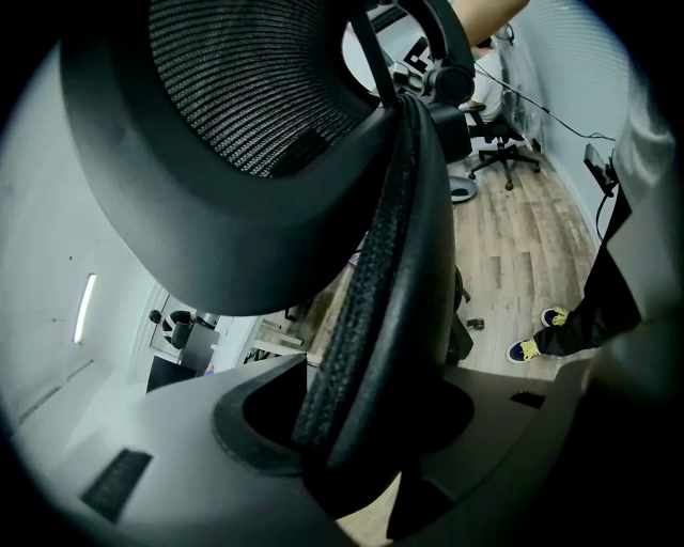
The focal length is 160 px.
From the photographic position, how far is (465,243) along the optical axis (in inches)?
39.55

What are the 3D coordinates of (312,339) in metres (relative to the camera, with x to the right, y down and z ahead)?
(-0.306, 0.683, 1.603)

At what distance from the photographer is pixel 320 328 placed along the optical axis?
5.310ft

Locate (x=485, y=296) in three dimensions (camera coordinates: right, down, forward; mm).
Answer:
(848, 133, 763)

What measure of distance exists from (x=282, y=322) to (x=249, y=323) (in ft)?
4.59

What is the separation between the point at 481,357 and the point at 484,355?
2.1 cm

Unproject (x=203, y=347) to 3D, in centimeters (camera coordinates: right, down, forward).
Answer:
(-117.8, 63.0, 105.4)

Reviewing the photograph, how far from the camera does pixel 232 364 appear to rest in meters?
0.75

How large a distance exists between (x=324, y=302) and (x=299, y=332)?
471 millimetres

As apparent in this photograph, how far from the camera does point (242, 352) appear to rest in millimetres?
787

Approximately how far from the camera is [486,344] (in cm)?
65.3

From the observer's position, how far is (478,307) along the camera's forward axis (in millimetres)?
770

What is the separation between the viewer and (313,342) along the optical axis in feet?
5.15

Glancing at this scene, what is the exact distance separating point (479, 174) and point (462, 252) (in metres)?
1.00

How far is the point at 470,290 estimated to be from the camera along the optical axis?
84.4 cm

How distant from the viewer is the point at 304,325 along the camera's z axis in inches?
71.89
